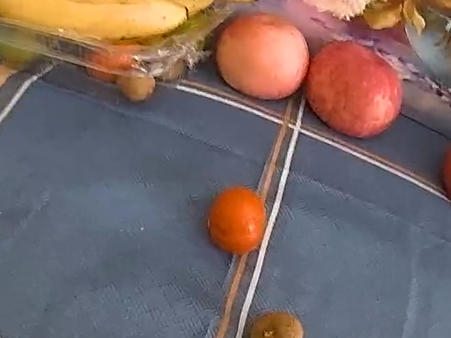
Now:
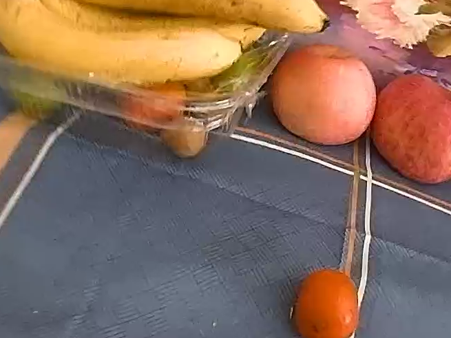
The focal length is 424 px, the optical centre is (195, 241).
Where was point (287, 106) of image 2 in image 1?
[227, 64]
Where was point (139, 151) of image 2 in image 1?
[98, 95]
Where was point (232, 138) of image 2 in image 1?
[178, 89]
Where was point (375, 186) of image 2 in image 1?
[302, 133]
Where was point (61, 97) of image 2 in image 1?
[37, 49]
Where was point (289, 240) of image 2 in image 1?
[215, 170]
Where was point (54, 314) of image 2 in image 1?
[13, 215]
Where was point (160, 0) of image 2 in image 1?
out of view
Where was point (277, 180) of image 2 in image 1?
[212, 123]
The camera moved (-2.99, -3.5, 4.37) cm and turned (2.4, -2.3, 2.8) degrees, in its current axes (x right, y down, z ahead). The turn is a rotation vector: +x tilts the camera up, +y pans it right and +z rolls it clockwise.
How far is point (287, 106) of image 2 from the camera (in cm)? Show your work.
Same point in image 1: (227, 64)
Lens distortion: too large to triangulate
Depth by eye ≈ 26.0 cm
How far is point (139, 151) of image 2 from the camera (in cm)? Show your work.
Same point in image 1: (98, 95)
Lens distortion: too large to triangulate
Depth by eye ≈ 25.3 cm
